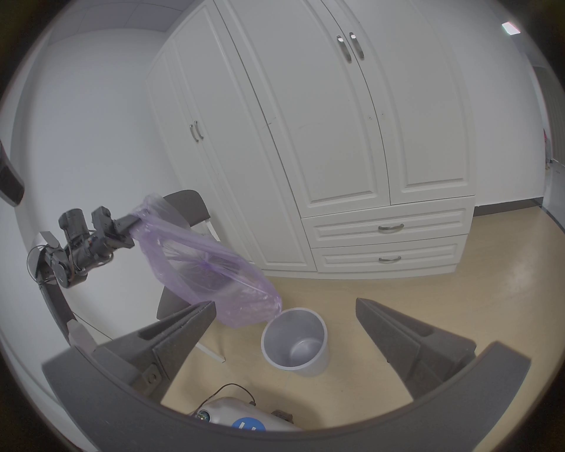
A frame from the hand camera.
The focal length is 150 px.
Tell me the distance from the camera to the spot at pixel (297, 126). -> Around 516 mm.
Tell me the distance from the camera to the spot at pixel (313, 353). -> Around 532 mm.
Tell me the distance from the camera to the spot at pixel (351, 151). -> Around 493 mm.
Tell me the distance from the camera to the spot at pixel (283, 344). -> Around 540 mm.
